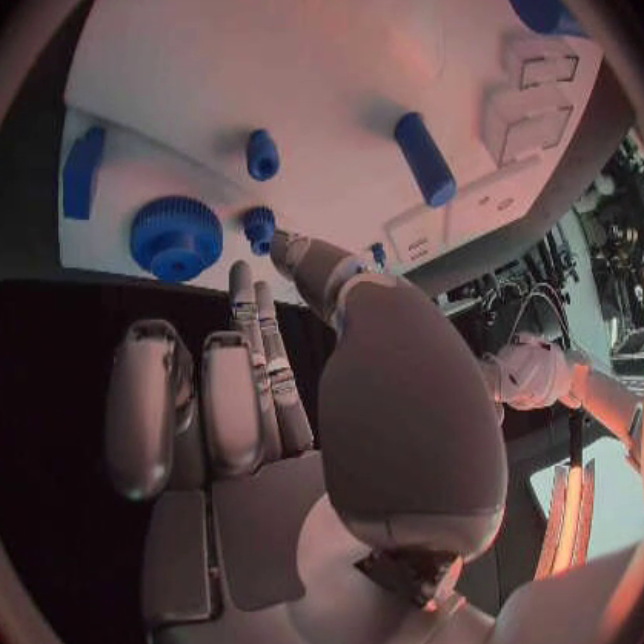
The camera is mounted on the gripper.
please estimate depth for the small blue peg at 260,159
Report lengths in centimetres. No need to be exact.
7

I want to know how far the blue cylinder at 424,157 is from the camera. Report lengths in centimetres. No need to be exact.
7

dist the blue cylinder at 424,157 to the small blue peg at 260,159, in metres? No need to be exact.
0.07

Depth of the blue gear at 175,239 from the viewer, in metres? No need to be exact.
0.10

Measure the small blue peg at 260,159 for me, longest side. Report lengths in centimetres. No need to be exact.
2

